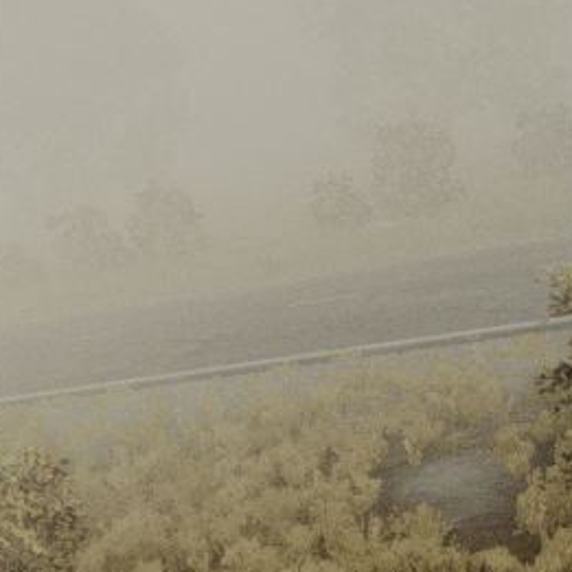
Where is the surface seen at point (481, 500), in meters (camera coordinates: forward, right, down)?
(8.54, 2.44, 2.71)

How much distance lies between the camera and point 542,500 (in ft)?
25.7

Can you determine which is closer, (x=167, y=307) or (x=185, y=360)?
(x=185, y=360)

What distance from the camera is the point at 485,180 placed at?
32.3 m

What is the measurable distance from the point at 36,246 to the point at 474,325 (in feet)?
96.0

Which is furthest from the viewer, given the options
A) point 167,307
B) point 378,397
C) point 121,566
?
point 167,307

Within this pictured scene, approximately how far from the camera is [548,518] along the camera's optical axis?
310 inches

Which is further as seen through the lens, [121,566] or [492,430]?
[492,430]

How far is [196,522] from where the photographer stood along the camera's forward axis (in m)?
8.22

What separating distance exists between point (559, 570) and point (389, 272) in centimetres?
1301

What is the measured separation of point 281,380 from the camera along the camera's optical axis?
43.7ft

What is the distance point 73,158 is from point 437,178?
21.9m

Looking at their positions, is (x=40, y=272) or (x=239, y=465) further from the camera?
(x=40, y=272)

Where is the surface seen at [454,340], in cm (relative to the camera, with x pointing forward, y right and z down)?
(1363, 318, 115)

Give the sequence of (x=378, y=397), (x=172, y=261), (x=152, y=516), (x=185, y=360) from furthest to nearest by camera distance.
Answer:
(x=172, y=261), (x=185, y=360), (x=378, y=397), (x=152, y=516)

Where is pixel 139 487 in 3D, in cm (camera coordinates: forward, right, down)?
(949, -209, 287)

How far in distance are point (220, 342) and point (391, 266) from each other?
6.60m

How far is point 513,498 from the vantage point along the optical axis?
8457mm
